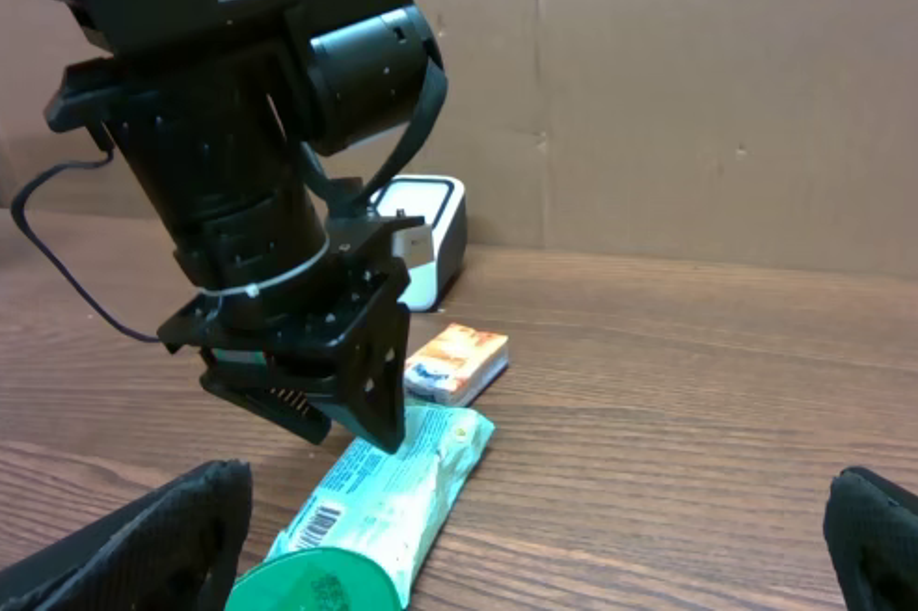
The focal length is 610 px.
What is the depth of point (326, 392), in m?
0.26
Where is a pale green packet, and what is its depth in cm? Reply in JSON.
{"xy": [373, 511], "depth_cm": 30.3}
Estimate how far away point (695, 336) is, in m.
0.49
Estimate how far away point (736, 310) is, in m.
0.52
